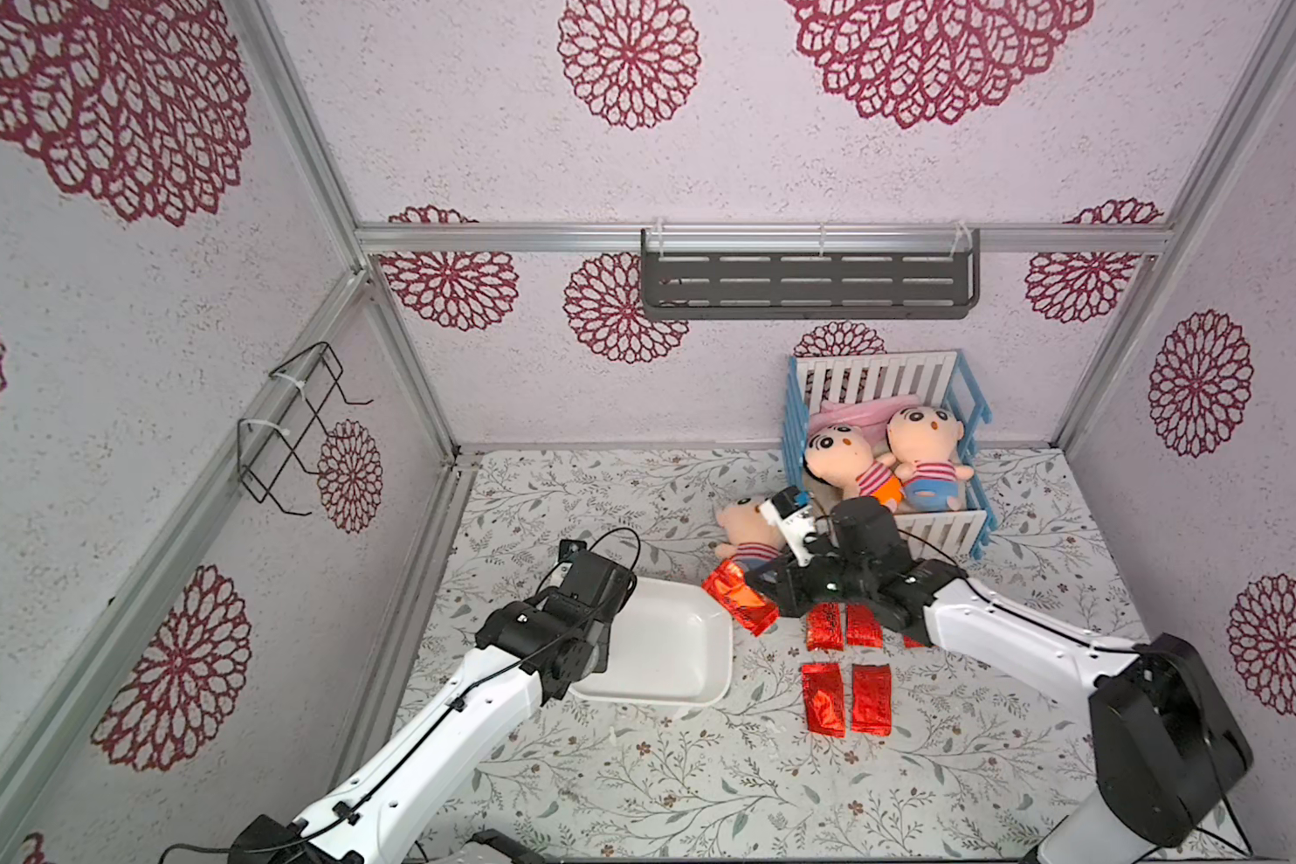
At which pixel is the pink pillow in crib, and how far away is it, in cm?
(870, 416), 113.6 cm
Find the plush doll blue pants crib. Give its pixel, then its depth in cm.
(927, 438), 102.7 cm
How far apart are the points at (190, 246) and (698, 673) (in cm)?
77.6
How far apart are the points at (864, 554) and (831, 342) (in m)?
0.56
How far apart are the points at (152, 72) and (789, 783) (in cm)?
103.6
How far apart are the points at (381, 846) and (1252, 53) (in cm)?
121.8
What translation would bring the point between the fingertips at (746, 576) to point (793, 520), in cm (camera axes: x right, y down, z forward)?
5.4, -7.5, -7.7
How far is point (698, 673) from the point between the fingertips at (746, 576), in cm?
18.8
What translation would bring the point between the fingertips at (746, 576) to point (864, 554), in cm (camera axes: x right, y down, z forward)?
12.1, -4.0, -15.9
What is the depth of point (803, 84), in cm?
81.3
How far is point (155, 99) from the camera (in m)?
0.64
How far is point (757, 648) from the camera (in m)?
0.97
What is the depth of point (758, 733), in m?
0.89
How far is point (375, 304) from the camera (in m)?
1.01
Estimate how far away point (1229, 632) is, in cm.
88.4
